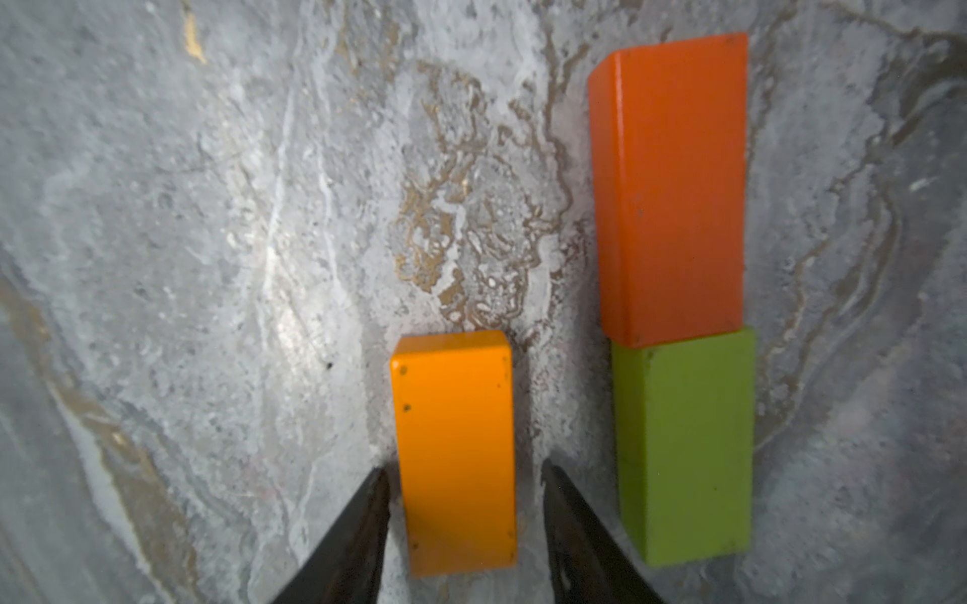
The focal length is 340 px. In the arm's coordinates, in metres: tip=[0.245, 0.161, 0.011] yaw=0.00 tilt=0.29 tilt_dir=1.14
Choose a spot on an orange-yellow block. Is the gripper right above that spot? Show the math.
Orange-yellow block: at (454, 449)
Where the gripper would land: (470, 487)
Offset right in the image ≈ -0.005 m
Offset up in the image ≈ 0.019 m
Image right, in the arm's axes = (cos(yaw), sin(yaw)) = (cos(0.00), sin(0.00)) = (1.000, 0.000)
Image up, in the arm's axes = (-sin(yaw), cos(yaw)) = (0.000, 1.000)
Move = offset right * image right + offset up * image up = -0.005 * (1.000, 0.000) + 0.019 * (0.000, 1.000) = (-0.005, 0.019) m
Target = tip + move = (0.245, 0.161) + (-0.005, 0.019) = (0.240, 0.180) m
Length of the move = sqrt((-0.005)^2 + 0.019^2) = 0.01965 m
Lined up (within 0.02 m)? 0.01965 < 0.02, so yes
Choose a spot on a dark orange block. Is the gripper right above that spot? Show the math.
Dark orange block: at (672, 189)
Where the gripper would land: (470, 487)
Offset right in the image ≈ 0.043 m
Offset up in the image ≈ 0.076 m
Image right, in the arm's axes = (cos(yaw), sin(yaw)) = (cos(0.00), sin(0.00)) = (1.000, 0.000)
Image up, in the arm's axes = (-sin(yaw), cos(yaw)) = (0.000, 1.000)
Move = offset right * image right + offset up * image up = 0.043 * (1.000, 0.000) + 0.076 * (0.000, 1.000) = (0.043, 0.076) m
Target = tip + move = (0.245, 0.161) + (0.043, 0.076) = (0.288, 0.237) m
Length of the move = sqrt(0.043^2 + 0.076^2) = 0.087 m
Lined up (within 0.02 m)? 0.087 >= 0.02, so no
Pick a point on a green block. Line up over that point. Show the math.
Green block: at (685, 444)
Where the gripper would land: (470, 487)
Offset right in the image ≈ 0.053 m
Offset up in the image ≈ 0.018 m
Image right, in the arm's axes = (cos(yaw), sin(yaw)) = (cos(0.00), sin(0.00)) = (1.000, 0.000)
Image up, in the arm's axes = (-sin(yaw), cos(yaw)) = (0.000, 1.000)
Move = offset right * image right + offset up * image up = 0.053 * (1.000, 0.000) + 0.018 * (0.000, 1.000) = (0.053, 0.018) m
Target = tip + move = (0.245, 0.161) + (0.053, 0.018) = (0.298, 0.179) m
Length of the move = sqrt(0.053^2 + 0.018^2) = 0.056 m
Lined up already (within 0.02 m)? 0.056 >= 0.02, so no
